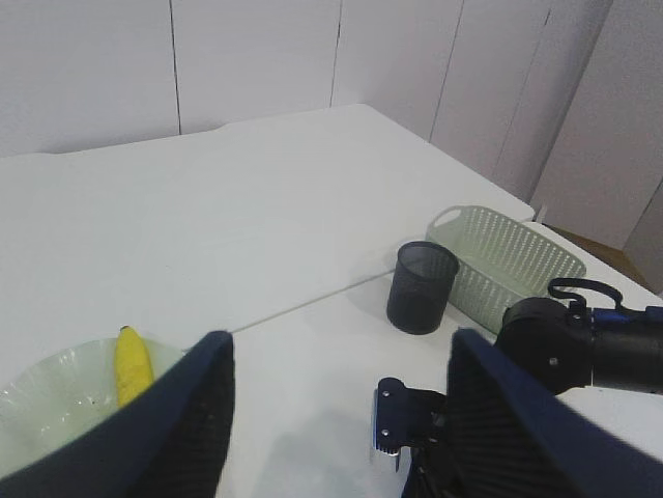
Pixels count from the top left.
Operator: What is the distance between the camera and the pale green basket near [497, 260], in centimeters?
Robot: 83.8 centimeters
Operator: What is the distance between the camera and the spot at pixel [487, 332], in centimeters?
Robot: 73.1 centimeters
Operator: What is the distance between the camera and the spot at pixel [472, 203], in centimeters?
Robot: 101.4 centimeters
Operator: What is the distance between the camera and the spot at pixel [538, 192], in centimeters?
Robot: 208.9 centimeters
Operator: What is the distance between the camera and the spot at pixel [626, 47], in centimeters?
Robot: 166.3 centimeters
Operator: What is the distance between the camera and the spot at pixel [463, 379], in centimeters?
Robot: 10.6 centimeters
